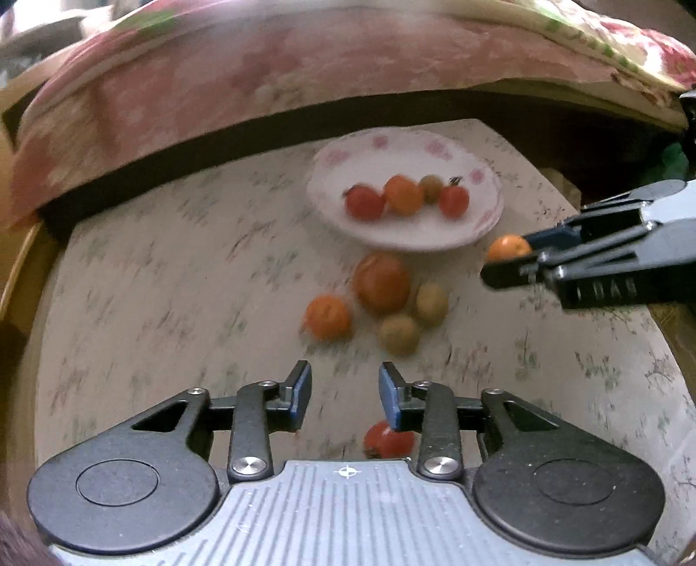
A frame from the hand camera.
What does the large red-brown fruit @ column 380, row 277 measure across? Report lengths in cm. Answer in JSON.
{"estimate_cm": 3.9}
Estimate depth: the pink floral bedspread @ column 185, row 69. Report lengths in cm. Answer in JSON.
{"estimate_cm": 25.4}
